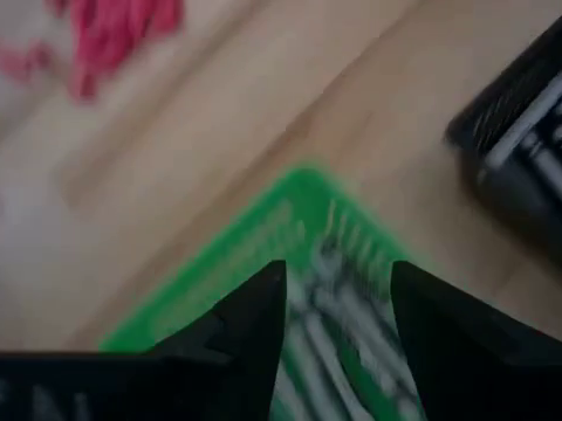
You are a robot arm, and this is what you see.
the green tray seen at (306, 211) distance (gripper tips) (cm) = 10
